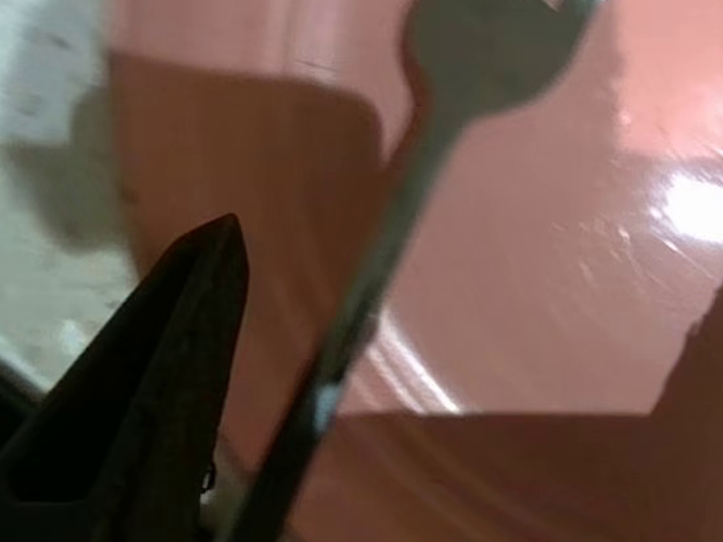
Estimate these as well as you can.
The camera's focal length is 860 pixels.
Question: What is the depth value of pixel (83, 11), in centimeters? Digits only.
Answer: 14.8

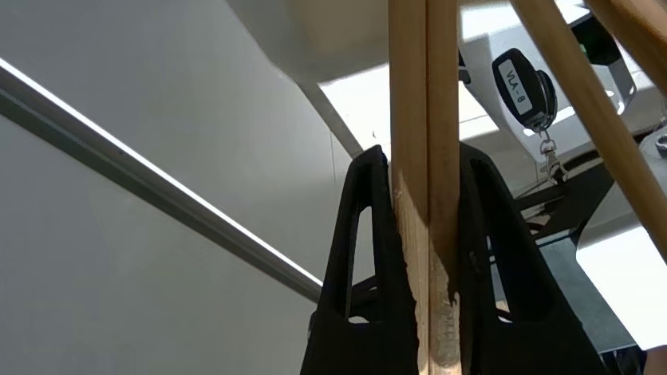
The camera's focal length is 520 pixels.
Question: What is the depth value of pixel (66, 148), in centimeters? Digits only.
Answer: 37.9

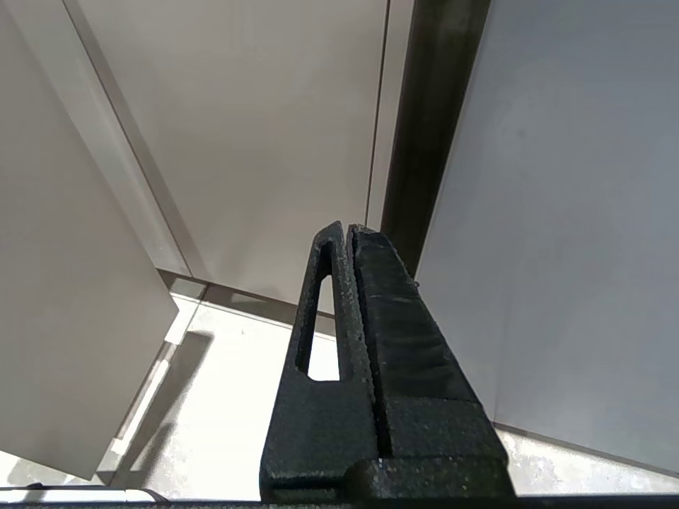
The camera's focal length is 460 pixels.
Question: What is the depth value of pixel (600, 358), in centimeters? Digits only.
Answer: 51.1

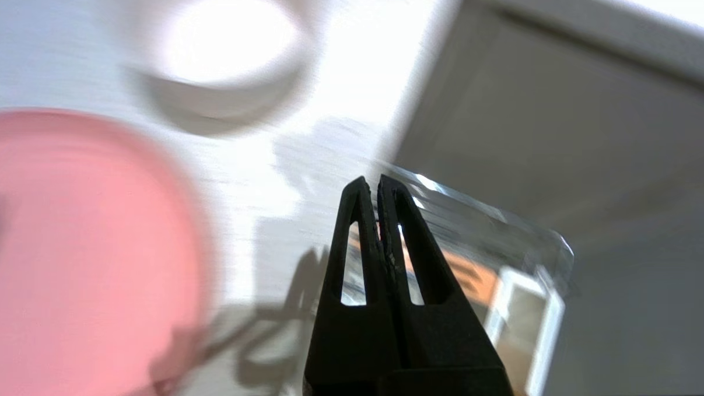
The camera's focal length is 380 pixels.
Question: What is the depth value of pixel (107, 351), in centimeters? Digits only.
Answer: 20.4

